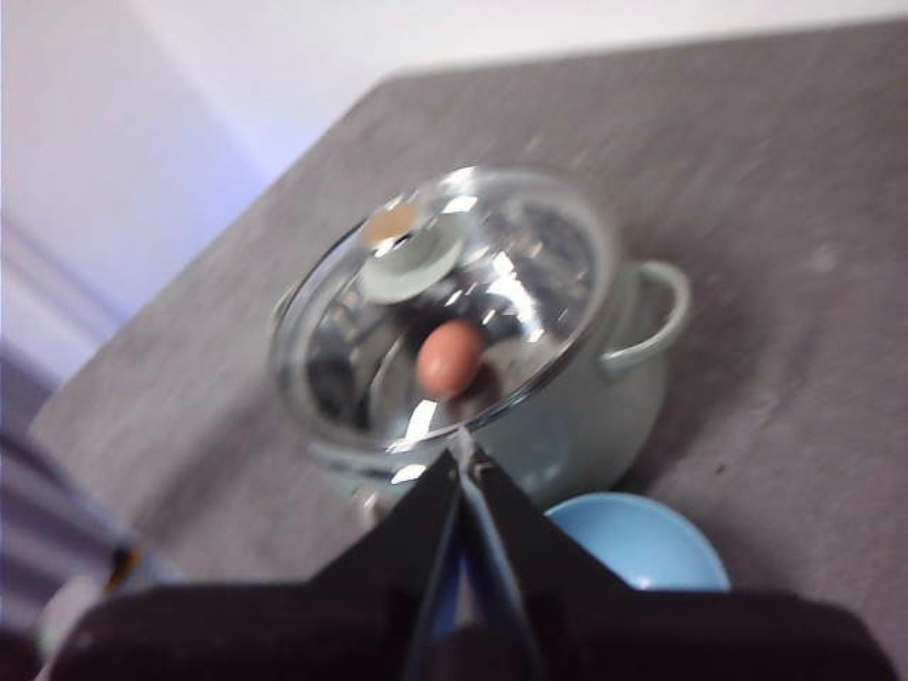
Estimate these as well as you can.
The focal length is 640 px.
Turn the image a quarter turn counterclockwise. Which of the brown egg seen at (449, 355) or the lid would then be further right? the brown egg
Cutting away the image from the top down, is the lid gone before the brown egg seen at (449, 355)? yes
